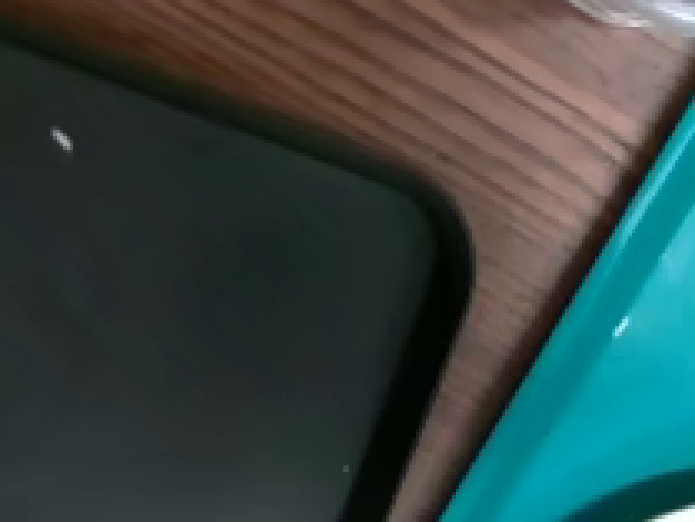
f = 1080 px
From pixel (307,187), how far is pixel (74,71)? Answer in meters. 0.063m
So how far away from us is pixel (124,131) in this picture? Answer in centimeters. 29.0cm
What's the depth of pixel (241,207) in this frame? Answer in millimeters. 290mm
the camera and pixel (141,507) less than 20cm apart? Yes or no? No
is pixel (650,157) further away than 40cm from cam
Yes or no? No
